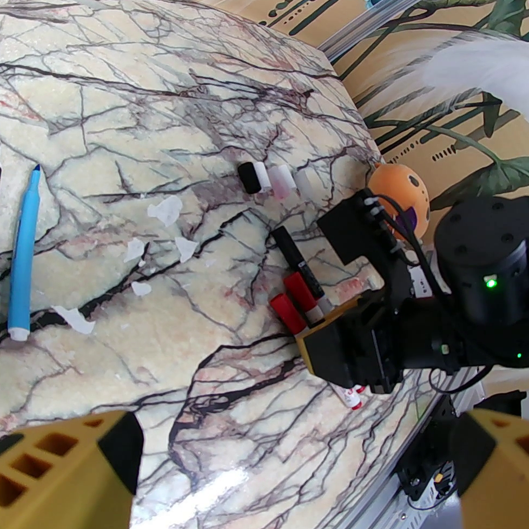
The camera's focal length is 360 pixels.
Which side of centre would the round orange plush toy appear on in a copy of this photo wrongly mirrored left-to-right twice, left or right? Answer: right
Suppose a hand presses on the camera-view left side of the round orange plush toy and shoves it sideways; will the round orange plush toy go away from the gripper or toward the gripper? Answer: away from the gripper
